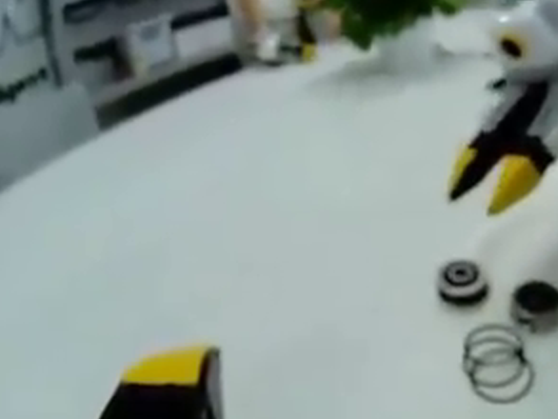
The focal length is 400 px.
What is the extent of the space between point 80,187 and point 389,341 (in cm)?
67.3

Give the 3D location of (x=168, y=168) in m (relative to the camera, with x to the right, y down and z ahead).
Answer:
(-0.199, -0.066, 0.701)

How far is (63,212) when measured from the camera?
26.06 inches

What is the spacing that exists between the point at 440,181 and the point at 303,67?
801 mm

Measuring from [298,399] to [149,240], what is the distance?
31.1 centimetres

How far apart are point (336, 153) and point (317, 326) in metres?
0.323

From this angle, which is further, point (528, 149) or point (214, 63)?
point (214, 63)

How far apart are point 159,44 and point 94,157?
1.652 m

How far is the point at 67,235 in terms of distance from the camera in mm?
586

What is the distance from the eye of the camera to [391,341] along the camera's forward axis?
28.9cm

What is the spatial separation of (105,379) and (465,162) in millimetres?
377

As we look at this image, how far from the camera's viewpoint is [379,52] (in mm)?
918

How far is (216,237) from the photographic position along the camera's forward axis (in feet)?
1.566

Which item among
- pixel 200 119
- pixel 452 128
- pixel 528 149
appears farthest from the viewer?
pixel 200 119

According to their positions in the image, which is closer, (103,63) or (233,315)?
(233,315)

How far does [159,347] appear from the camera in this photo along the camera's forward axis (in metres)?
0.349

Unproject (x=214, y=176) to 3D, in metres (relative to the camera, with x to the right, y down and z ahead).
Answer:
(-0.102, -0.049, 0.623)

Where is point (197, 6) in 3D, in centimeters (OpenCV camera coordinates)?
(-68.9, -142.3, 268.8)

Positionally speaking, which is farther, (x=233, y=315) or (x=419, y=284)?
(x=233, y=315)

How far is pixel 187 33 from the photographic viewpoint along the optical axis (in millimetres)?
2392

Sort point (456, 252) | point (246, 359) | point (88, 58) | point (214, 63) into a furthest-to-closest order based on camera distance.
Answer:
point (214, 63) → point (88, 58) → point (456, 252) → point (246, 359)

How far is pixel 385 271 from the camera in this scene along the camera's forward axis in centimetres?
35.6

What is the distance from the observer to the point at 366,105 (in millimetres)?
735
